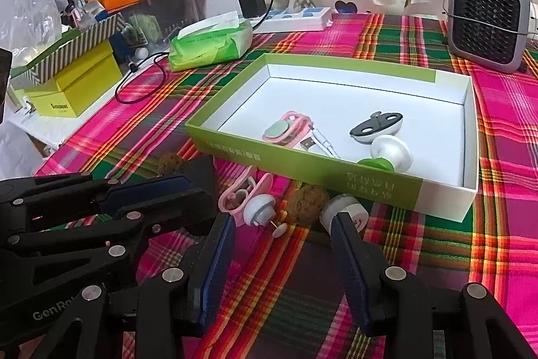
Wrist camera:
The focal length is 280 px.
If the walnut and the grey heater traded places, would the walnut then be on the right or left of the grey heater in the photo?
right

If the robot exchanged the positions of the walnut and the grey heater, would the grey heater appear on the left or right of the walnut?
left

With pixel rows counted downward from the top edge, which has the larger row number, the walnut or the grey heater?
the walnut

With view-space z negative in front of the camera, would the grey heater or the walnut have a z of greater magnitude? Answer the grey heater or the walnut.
the grey heater

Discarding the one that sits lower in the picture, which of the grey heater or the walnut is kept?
the grey heater

